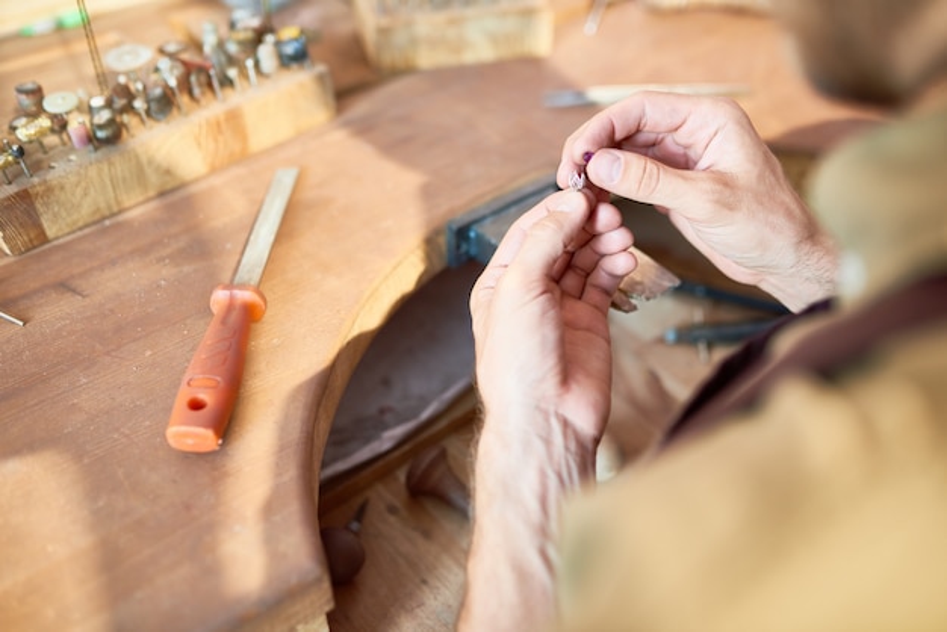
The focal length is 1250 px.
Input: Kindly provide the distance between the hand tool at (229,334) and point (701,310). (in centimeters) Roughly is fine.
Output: 52cm
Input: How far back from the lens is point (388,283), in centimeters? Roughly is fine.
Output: 89cm
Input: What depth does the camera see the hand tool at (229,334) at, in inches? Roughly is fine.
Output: 32in
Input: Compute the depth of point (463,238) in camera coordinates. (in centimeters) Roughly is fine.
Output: 93cm
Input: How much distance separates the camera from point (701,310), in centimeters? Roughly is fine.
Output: 118cm
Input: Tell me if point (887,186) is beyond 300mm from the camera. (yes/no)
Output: yes
